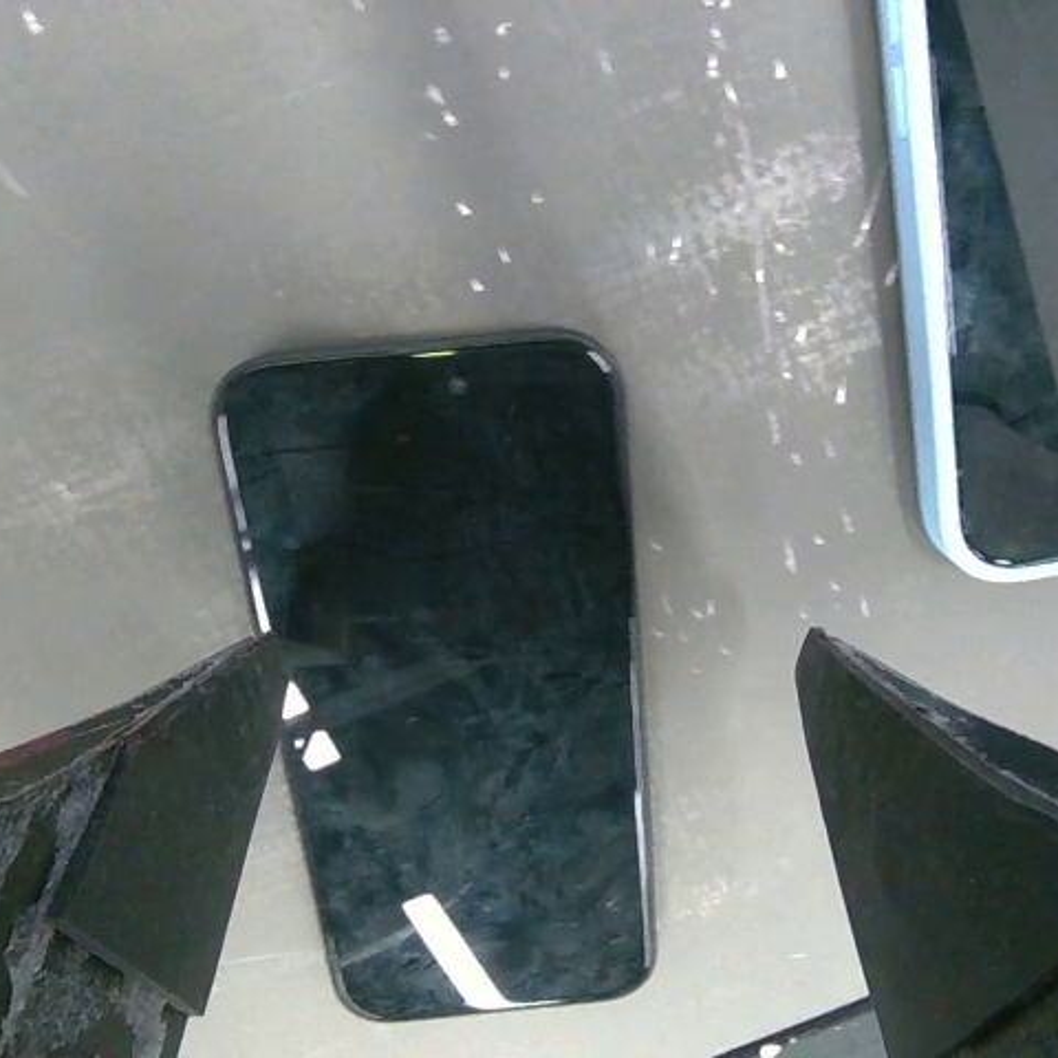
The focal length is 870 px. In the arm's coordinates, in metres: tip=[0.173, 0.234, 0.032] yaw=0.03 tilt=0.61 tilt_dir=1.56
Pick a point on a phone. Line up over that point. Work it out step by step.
Phone: pixel (428, 490)
Where the gripper would land: (541, 629)
Error right in the image: about -0.020 m
Error up in the image: about 0.027 m
Image right, in the arm's axes = (cos(yaw), sin(yaw)) = (cos(0.03), sin(0.03)) = (1.000, 0.030)
Image up, in the arm's axes = (-sin(yaw), cos(yaw)) = (-0.030, 1.000)
Move = error right * image right + error up * image up = -0.020 * (1.000, 0.030) + 0.027 * (-0.030, 1.000) = (-0.021, 0.026) m
New position = tip + move = (0.173, 0.234) + (-0.021, 0.026) = (0.152, 0.260) m
Distance to move = sqrt((-0.021)^2 + 0.026^2) = 0.033 m
Lined up before moving (within 0.02 m)? 0.033 >= 0.02, so no
